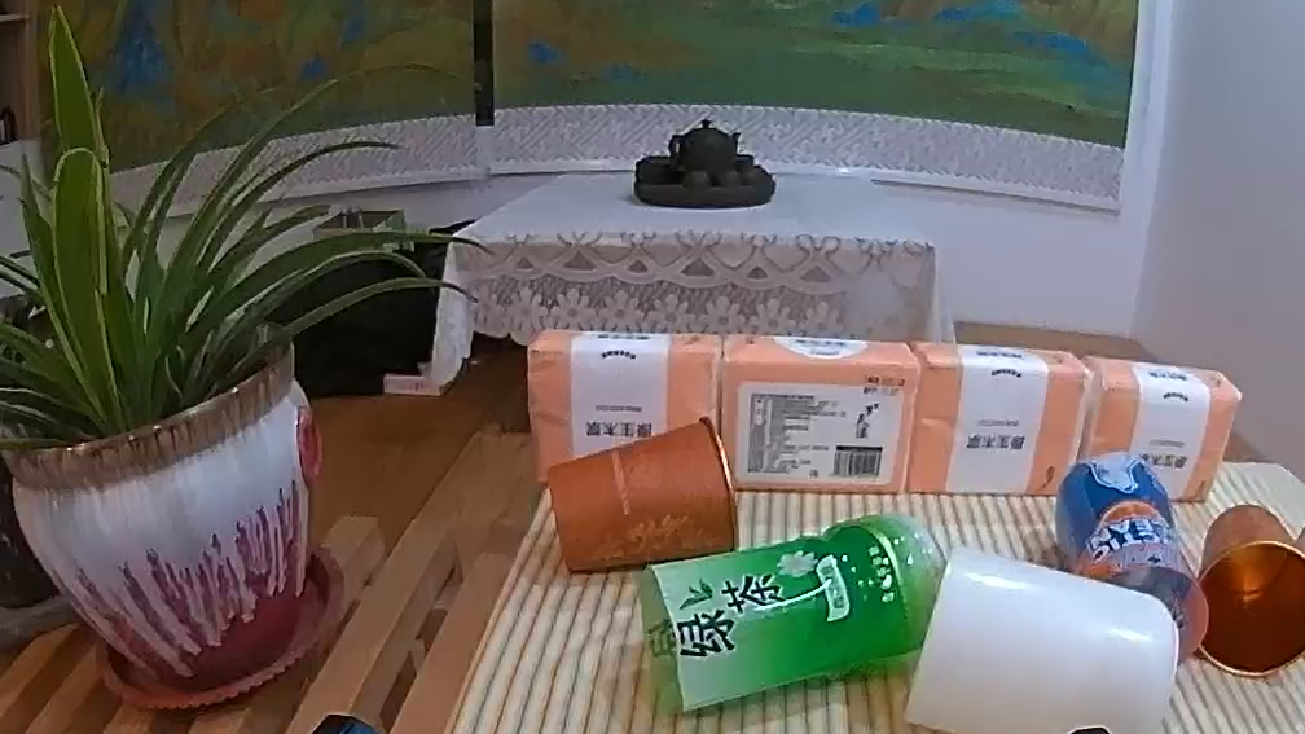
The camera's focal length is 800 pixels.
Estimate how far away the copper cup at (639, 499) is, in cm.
38.0
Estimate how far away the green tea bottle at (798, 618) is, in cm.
31.7
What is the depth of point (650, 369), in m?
0.45
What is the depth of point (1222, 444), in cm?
45.5
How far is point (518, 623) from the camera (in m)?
0.36
